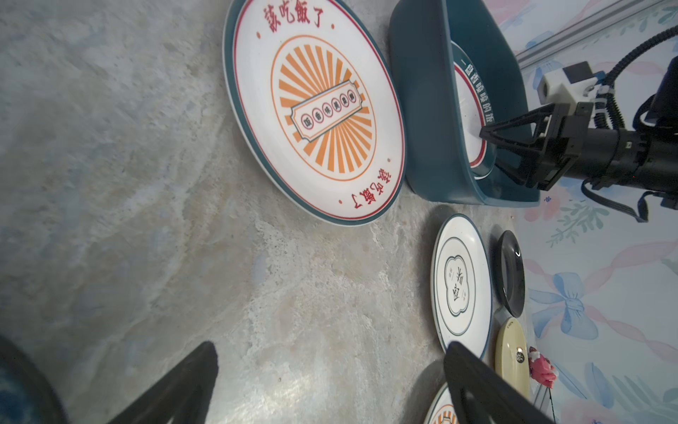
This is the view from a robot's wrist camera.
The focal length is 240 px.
Regarding the picture, is the dark teal plastic bin at (427, 22) down or up from the white sunburst plate at (311, 92)?
A. down
B. up
B.
Which side of the frame should the dark teal plastic bin at (427, 22) be slid toward to align with the gripper?
A. right
B. left
B.
Left or right: which way does the dark teal plastic bin at (427, 22) travel to reach the white sunburst plate at (311, 92) in this shot?
A. right
B. left
B.
Would moving the gripper ahead by 6 cm leave its fingertips short of the white sunburst plate at (311, 92)?
A. No
B. Yes
B.
Would a 41 cm advance along the gripper axis leave the fingertips short of the level of the dark teal plastic bin at (427, 22)?
A. Yes
B. No
B.
